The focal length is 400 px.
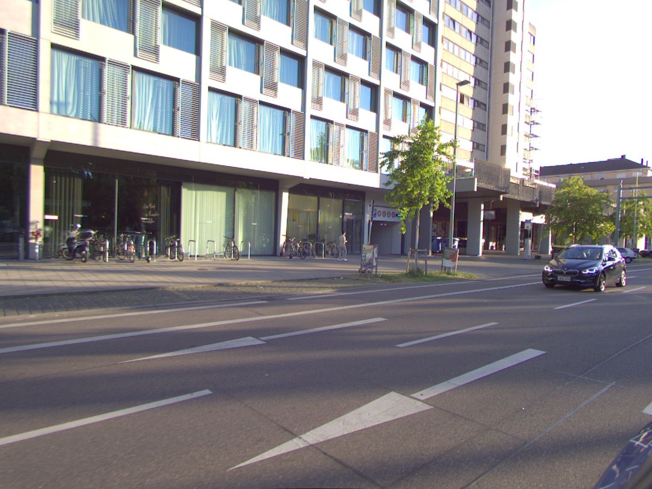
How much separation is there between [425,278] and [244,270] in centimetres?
711

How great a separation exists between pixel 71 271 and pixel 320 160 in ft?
44.1

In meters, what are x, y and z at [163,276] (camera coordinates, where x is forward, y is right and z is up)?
(12.72, -5.14, -0.97)

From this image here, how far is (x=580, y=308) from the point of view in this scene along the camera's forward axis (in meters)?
9.74

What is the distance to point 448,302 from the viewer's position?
10.3 metres

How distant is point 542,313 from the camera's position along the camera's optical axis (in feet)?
29.2

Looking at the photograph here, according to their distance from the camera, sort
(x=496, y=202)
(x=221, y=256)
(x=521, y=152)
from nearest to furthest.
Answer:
(x=221, y=256) → (x=496, y=202) → (x=521, y=152)

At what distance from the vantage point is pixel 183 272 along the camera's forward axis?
1378 centimetres

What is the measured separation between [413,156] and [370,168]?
26.8 feet

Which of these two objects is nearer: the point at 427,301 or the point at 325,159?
the point at 427,301

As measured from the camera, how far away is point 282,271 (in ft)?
51.8

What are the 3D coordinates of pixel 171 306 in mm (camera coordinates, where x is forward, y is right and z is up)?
(9120, -3497, -1344)

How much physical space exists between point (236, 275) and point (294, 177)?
9.21 metres

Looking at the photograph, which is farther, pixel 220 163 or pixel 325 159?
pixel 325 159

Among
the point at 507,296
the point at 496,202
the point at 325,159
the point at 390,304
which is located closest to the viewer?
the point at 390,304

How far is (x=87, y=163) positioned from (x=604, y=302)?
61.5 ft

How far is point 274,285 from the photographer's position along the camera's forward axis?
1268cm

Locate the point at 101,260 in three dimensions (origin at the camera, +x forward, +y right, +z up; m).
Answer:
(15.86, -8.91, -0.60)

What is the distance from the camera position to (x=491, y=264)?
24.6m

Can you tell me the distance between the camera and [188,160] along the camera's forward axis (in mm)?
17574

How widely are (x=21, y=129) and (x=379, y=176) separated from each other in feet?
58.4

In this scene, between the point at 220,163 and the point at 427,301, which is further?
the point at 220,163

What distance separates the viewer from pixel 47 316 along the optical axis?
7.62m
